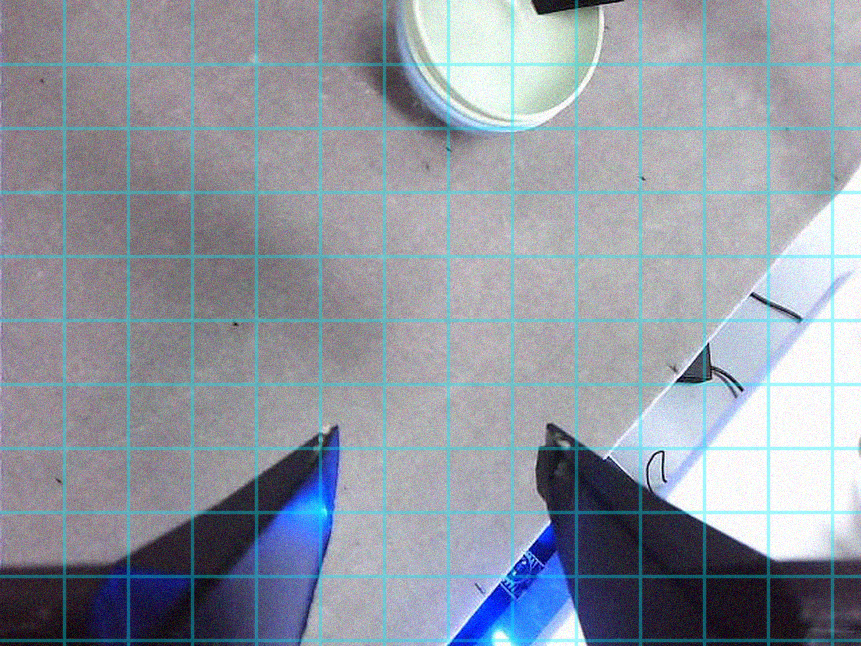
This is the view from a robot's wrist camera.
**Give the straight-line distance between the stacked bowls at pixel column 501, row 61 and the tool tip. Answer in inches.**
Roughly 15.4 inches.

